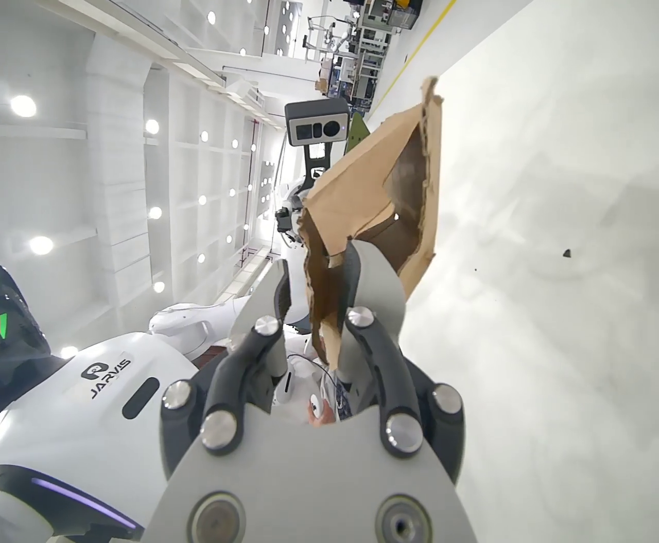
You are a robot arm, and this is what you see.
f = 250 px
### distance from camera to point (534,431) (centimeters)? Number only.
19.1

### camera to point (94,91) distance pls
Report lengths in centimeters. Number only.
304.8

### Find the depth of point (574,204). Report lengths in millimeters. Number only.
193

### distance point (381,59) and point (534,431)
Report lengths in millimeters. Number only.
4451

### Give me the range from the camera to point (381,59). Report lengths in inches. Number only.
132.9

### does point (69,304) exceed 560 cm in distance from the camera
No.

